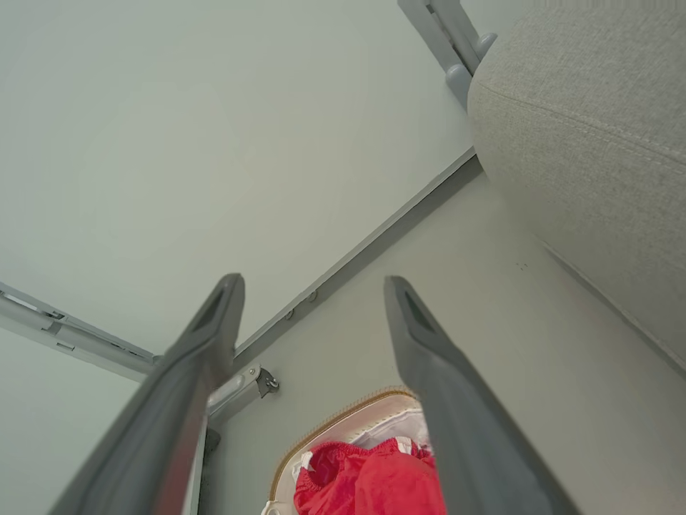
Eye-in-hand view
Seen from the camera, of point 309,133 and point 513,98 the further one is point 309,133.
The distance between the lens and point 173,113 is fifty-nine centimetres.
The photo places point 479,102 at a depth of forty centimetres.
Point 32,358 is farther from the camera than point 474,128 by eighteen centimetres.
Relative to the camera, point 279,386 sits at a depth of eighty-six centimetres.
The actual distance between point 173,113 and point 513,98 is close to fifty-three centimetres.
